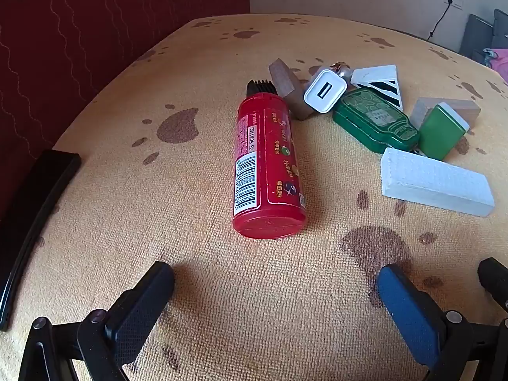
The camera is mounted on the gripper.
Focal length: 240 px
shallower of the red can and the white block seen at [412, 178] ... The red can.
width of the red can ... 31 millimeters.
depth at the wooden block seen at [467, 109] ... 159 millimeters.
